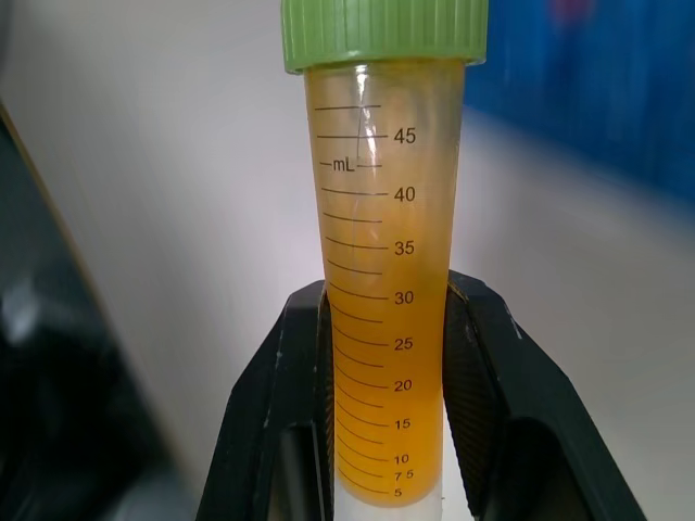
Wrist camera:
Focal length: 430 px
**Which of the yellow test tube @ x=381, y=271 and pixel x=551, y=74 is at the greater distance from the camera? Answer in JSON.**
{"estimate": "pixel x=551, y=74"}

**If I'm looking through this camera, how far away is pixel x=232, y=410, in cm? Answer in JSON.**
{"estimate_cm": 6}

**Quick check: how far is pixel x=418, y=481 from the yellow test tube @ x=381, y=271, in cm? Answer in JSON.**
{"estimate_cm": 5}

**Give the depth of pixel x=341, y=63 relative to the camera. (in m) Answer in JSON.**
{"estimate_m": 0.06}

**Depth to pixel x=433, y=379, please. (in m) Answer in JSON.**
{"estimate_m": 0.09}

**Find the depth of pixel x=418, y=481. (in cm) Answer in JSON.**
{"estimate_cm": 10}

